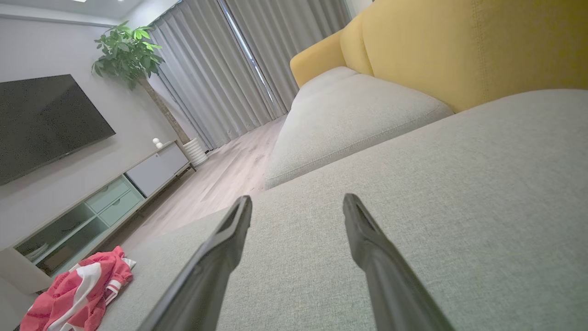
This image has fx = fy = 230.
Distance of the TV cabinet @ (92, 207) from the lens? A rough figure will do. Roughly 1.8 m from the viewpoint.
dist the garment @ (81, 294) to the TV cabinet @ (92, 207)? A rough figure will do. Close to 2.0 m.
Depth of the surface at (115, 188) from the viewer? A rough figure will do. It's roughly 2.0 m from the lens.
